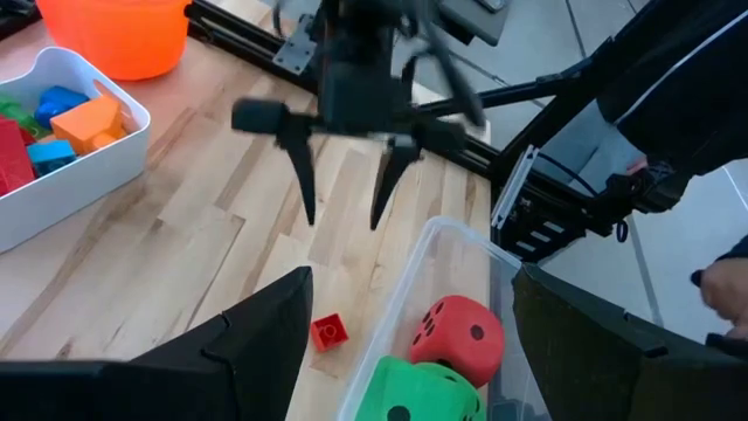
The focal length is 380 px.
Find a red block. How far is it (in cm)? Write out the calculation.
Pixel: (330, 333)
Endpoints: (322, 318), (334, 348)
Apparent span = sqrt((334 - 322)**2 + (348 - 318)**2) = 32 px
True span ~ 3.5 cm
Depth = focal length * true span / apparent span = 380 * 3.5 / 32 = 41.6 cm
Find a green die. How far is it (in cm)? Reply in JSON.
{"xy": [422, 395], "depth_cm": 29.0}
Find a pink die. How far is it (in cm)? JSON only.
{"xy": [459, 337], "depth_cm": 40.8}
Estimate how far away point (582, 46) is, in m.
3.753
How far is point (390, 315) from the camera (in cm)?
32.1
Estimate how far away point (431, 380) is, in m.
0.295
